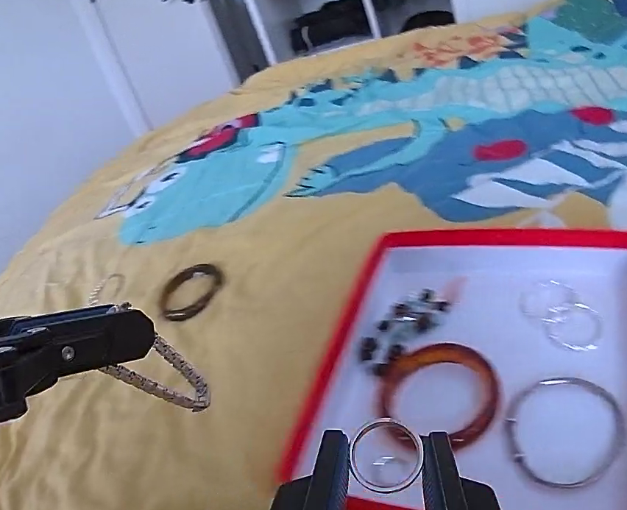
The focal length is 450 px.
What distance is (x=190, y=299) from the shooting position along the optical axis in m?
0.458

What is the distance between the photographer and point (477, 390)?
251mm

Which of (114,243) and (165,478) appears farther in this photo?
(114,243)

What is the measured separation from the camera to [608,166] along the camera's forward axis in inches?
14.48

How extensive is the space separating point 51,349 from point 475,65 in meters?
0.808

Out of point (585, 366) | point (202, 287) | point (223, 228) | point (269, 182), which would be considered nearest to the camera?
point (585, 366)

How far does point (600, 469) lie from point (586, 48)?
82.8 cm

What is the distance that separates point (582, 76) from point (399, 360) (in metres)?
0.572

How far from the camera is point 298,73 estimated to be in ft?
3.575

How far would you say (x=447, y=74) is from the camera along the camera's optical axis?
744 millimetres

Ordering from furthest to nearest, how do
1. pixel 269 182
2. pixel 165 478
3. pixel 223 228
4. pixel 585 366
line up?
pixel 269 182
pixel 223 228
pixel 165 478
pixel 585 366

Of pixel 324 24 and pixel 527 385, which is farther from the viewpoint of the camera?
pixel 324 24

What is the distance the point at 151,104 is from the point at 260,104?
5.436 feet

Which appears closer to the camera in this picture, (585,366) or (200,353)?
(585,366)

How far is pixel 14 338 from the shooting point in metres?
0.115

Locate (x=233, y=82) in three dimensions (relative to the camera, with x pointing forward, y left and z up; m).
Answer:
(1.921, 0.373, 0.779)

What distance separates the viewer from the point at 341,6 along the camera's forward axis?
60.63 inches

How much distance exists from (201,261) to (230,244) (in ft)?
0.126

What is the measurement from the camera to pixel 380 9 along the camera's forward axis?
151.8 cm

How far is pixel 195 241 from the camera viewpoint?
1.815 ft

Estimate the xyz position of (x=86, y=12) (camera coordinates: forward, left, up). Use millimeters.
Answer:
(2068, 1312, 1397)

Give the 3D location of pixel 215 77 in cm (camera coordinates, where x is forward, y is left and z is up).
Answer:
(194.8, 46.3, 81.8)

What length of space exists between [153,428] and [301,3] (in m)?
1.933
